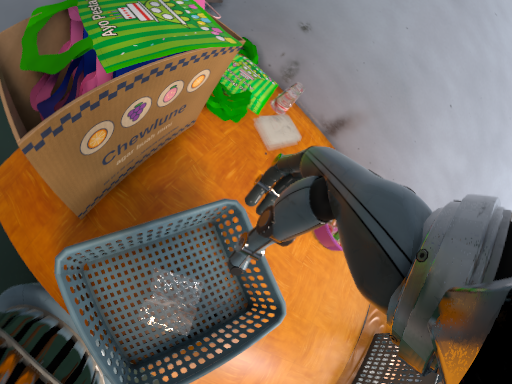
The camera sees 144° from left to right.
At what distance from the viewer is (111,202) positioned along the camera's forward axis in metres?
0.295

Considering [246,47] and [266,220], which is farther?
[246,47]

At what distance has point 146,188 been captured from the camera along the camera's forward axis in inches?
13.44

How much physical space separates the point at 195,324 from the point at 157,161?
0.317 meters

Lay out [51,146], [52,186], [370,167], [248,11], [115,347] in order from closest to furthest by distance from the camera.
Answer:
[51,146] → [52,186] → [115,347] → [248,11] → [370,167]

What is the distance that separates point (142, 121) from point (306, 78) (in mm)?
624

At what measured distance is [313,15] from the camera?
1.545 feet

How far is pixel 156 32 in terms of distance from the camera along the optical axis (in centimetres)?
17.3

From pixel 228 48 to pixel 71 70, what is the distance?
23.1cm

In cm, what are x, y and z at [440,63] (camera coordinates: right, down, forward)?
(57.7, -40.2, 35.6)

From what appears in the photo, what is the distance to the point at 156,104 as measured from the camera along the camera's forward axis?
22.6 centimetres

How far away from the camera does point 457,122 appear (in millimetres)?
430

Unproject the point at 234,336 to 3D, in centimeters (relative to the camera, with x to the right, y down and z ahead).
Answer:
(-3.5, 23.7, 27.5)

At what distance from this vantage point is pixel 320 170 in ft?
0.369

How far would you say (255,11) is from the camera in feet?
1.755

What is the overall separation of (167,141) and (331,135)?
0.623 m

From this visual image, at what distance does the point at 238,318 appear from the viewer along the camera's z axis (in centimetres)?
33.1

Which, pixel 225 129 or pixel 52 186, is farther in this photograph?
pixel 225 129

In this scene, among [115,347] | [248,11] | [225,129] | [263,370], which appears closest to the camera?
[115,347]

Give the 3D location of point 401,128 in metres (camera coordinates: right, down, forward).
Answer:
(0.525, -0.229, 0.581)

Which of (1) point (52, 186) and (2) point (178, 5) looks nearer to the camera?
(1) point (52, 186)

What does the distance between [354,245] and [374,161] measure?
31.92 inches

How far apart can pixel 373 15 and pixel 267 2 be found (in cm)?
36.0
